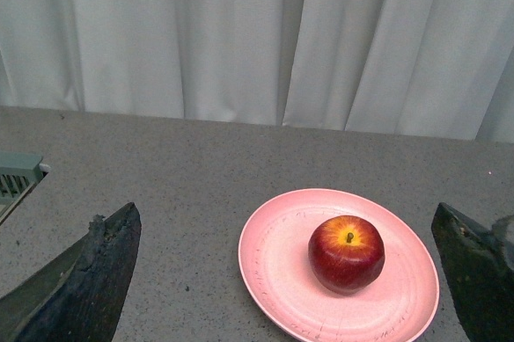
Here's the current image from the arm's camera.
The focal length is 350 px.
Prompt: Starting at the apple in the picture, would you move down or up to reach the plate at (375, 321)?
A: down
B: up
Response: A

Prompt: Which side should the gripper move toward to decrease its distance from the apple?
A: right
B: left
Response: A

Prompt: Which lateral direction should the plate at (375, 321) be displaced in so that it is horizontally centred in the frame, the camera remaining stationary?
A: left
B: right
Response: A

